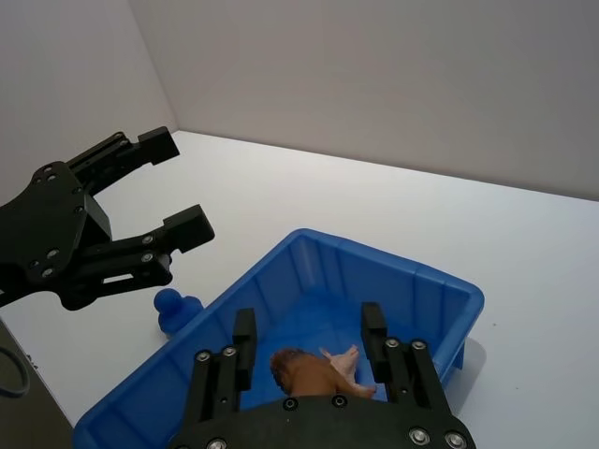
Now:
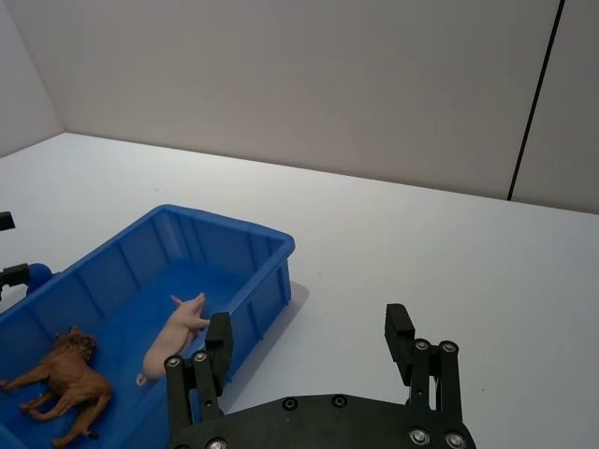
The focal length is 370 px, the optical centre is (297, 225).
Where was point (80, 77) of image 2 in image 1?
[196, 75]
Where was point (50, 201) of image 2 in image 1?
[170, 206]
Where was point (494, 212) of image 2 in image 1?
out of view
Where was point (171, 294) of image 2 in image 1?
[311, 336]
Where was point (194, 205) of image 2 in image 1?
[319, 218]
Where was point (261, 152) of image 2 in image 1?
[391, 155]
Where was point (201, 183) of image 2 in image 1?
[324, 191]
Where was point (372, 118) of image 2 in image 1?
[555, 116]
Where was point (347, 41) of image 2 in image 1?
[534, 16]
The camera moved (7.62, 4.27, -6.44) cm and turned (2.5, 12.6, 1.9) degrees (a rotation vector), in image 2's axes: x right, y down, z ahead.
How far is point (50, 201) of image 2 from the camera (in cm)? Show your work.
Match in image 1: (170, 206)
Lens distortion: small
With the camera's turn undone = (170, 206) rotated by (-2.5, -12.6, -1.9) degrees = (70, 227)
Disparity in y = 227 - 201 = 26 px
Pixels from centre = 227 - 225 = 2 px
Depth = (focal length * move down - pixels from centre * move ahead) / disparity = (370 * 4.27 - 2 * (-6.44)) / 26 = (1579.9 - (-12.88)) / 26 = 1592.78 / 26 = 61.3 cm
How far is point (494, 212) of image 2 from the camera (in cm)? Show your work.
Match in image 1: out of view, so can't triangulate
Depth: about 46.4 cm
